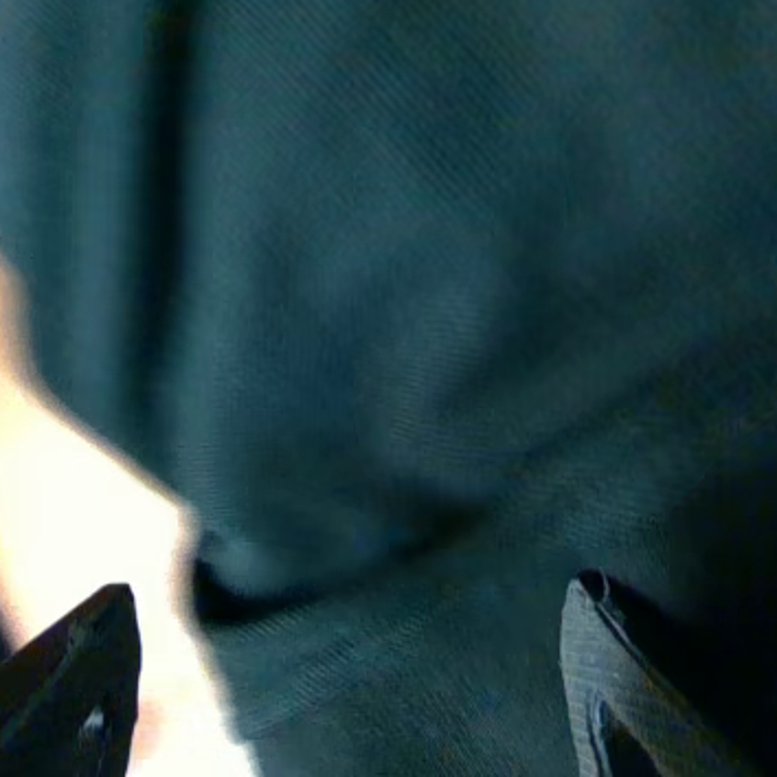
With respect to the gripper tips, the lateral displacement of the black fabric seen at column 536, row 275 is 0.029 m to the right.
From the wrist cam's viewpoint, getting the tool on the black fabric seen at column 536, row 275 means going up.
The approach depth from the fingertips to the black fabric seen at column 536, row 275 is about 0.034 m.
